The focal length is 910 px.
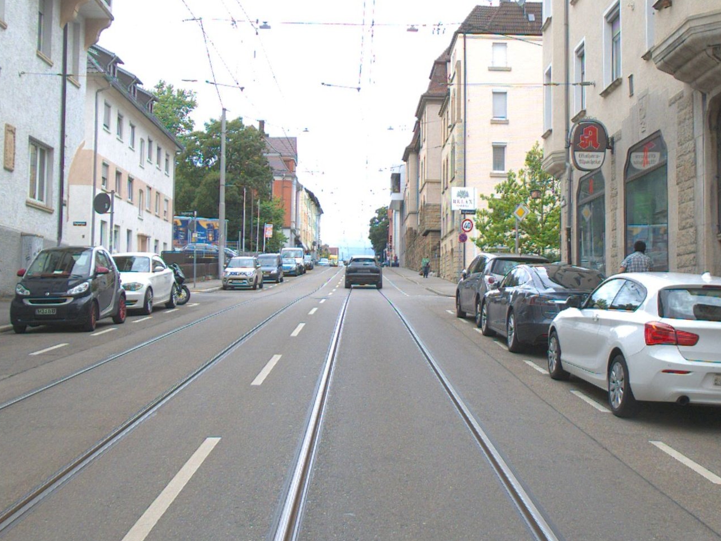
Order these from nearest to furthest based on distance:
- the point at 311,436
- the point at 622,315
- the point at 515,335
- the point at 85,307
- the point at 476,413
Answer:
1. the point at 311,436
2. the point at 476,413
3. the point at 622,315
4. the point at 515,335
5. the point at 85,307

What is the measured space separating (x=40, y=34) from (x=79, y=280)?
433 inches

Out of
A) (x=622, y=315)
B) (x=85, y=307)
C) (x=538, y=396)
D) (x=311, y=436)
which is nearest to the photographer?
(x=311, y=436)

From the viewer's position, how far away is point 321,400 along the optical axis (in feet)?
31.1

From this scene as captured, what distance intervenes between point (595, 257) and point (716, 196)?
9294 millimetres

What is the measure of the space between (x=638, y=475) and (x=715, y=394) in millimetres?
2199

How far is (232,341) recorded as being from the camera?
50.1 ft

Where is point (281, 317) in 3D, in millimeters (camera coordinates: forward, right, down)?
(21045, -1821, 1043)

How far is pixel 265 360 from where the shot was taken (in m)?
12.9

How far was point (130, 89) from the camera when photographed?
5319cm

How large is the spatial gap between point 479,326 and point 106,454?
1397 cm

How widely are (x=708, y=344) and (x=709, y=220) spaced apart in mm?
8218

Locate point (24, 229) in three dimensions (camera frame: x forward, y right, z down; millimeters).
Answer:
(24062, -8826, -1016)

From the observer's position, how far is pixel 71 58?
92.8 ft

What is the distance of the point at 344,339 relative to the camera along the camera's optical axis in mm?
16065

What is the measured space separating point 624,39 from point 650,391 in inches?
567

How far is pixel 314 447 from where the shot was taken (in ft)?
24.0

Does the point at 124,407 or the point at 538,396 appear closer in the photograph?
the point at 124,407

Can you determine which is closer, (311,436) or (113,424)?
(311,436)

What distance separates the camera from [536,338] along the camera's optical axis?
1439cm

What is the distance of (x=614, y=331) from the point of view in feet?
31.1

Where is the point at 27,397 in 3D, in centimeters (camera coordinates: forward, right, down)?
(949, -344, 125)

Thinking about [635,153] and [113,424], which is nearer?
[113,424]
